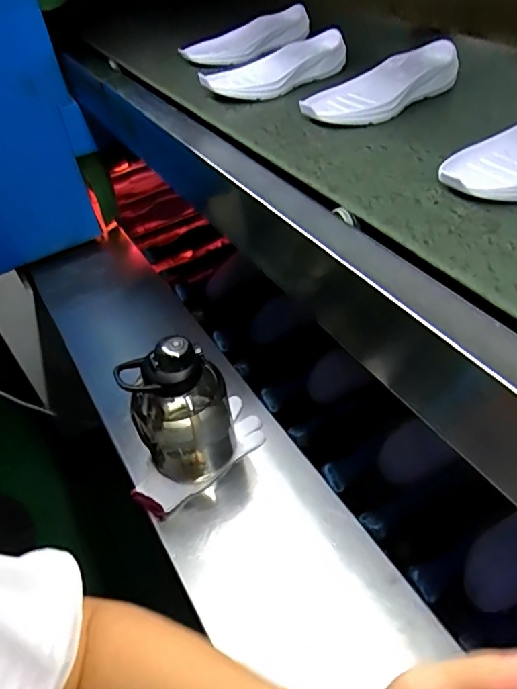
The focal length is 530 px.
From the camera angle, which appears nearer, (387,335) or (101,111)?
(387,335)

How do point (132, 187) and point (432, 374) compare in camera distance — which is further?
point (132, 187)

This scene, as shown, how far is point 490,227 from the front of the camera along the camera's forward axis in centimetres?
45.8

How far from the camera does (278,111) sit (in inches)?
26.64

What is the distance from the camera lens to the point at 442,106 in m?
0.67

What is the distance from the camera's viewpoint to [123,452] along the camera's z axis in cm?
79.1

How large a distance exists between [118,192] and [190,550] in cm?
100.9

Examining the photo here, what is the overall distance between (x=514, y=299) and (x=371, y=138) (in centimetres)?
29.9

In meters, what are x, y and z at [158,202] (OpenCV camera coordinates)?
(-0.243, -0.344, 1.289)

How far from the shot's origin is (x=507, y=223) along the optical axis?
46.0cm

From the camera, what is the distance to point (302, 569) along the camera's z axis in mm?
683

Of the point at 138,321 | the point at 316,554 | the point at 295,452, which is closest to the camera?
the point at 316,554

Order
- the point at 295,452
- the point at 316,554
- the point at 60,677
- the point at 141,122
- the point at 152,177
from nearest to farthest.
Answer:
the point at 60,677 → the point at 316,554 → the point at 295,452 → the point at 141,122 → the point at 152,177

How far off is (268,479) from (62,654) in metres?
0.51

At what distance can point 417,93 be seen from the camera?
0.66 meters

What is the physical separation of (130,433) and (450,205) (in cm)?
55.1

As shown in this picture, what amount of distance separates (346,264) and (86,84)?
66.8cm

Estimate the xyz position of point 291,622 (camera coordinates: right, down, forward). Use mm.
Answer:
(40, 342, 655)

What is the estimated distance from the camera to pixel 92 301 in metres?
1.03

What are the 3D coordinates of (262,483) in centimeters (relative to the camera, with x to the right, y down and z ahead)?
(0.5, 19.8, 75.6)

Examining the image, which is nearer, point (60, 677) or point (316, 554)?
point (60, 677)

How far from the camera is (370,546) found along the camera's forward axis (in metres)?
0.67

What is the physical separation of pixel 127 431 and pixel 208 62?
583 millimetres
